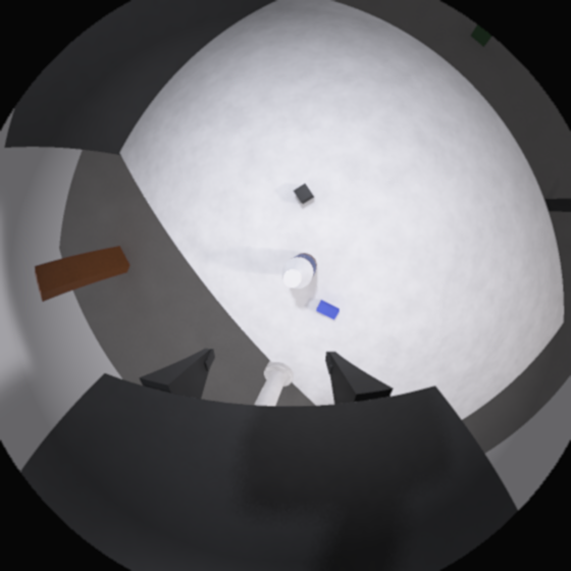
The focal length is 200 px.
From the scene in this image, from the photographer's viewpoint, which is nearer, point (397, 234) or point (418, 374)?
point (397, 234)

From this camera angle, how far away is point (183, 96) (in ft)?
1.365

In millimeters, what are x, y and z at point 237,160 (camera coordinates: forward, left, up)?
(449, 127, 328)

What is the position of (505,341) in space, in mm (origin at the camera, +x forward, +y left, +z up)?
(363, -734, -186)

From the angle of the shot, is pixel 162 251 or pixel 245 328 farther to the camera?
pixel 162 251

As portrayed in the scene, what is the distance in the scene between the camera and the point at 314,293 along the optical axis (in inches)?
19.46

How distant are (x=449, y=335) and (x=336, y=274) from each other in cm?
38.0

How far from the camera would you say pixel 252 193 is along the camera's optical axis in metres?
0.465

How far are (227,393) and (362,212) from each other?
7.168ft

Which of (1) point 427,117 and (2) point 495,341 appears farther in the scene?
(2) point 495,341

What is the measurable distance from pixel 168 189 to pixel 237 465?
0.703m

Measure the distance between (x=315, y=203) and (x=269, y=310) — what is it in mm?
298

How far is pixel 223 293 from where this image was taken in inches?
22.15

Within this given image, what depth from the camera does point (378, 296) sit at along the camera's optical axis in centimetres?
45.4

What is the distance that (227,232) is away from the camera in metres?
0.510

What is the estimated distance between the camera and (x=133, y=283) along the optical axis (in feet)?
6.261

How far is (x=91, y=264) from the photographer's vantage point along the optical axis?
4.543 feet

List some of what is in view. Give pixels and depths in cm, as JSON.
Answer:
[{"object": "block", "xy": [327, 309], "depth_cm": 47.5}, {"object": "bottle", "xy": [300, 267], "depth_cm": 36.0}]
